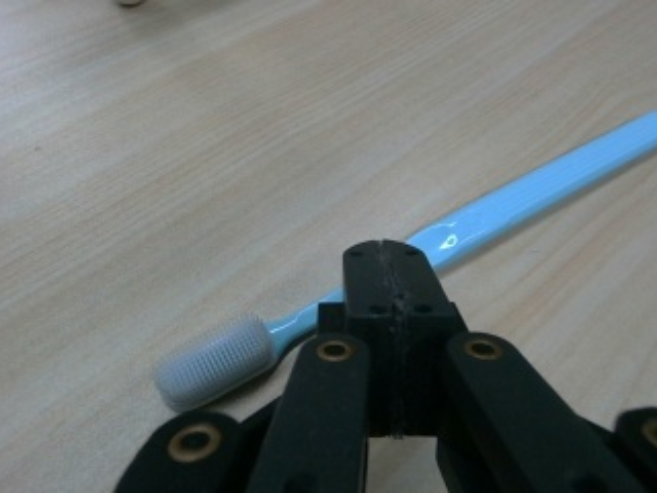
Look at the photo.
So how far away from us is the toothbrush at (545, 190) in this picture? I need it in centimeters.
13.8
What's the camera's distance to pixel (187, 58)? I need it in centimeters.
16.2
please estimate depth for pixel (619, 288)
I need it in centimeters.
12.6
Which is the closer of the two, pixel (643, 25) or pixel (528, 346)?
pixel (528, 346)
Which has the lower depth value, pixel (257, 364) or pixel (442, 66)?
pixel (257, 364)
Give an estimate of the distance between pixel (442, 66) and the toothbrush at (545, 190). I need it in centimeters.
6.4
